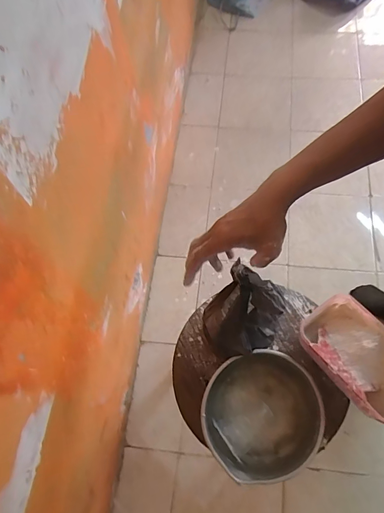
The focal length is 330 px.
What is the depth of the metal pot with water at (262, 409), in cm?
55.1
